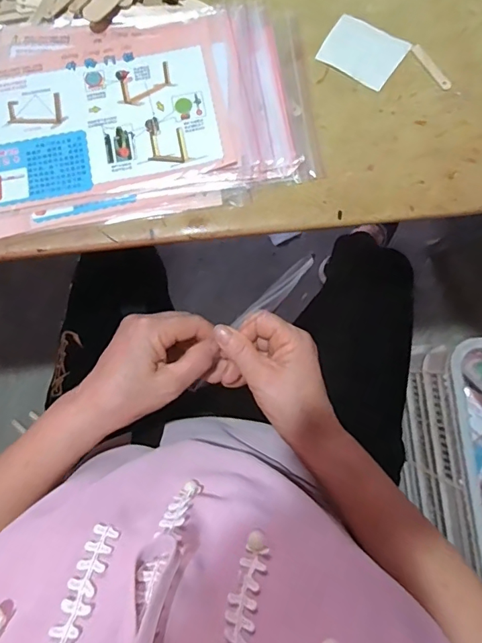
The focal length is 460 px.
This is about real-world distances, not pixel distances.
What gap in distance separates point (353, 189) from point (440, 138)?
89mm

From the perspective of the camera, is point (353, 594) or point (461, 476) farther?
point (461, 476)

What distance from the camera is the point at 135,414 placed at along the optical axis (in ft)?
1.153

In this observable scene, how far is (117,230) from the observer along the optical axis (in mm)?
361

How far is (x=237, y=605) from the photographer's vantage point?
25.4 centimetres

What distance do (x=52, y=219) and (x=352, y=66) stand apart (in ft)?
0.942

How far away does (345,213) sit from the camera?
0.367 m

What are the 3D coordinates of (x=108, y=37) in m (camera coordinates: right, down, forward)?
(-0.118, -0.253, 0.376)

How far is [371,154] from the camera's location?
0.378 m

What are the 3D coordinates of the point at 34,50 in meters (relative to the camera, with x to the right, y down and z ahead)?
(-0.183, -0.240, 0.372)

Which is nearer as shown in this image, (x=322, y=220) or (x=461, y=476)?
(x=322, y=220)

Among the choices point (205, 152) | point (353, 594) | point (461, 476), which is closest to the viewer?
point (353, 594)

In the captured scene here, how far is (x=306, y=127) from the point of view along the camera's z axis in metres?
0.377

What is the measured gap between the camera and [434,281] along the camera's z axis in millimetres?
1115

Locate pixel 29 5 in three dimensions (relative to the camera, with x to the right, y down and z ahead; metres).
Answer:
(-0.191, -0.285, 0.372)

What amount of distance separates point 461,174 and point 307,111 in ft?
0.447

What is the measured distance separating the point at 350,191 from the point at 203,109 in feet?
0.462

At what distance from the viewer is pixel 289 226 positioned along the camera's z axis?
37.1 centimetres

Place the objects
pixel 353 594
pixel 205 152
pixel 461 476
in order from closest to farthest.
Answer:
pixel 353 594 < pixel 205 152 < pixel 461 476

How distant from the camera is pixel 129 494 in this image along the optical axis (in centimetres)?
32.1

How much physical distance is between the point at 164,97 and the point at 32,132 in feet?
0.384

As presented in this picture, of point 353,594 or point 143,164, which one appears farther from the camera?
point 143,164

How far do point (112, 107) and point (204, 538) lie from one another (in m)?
0.333
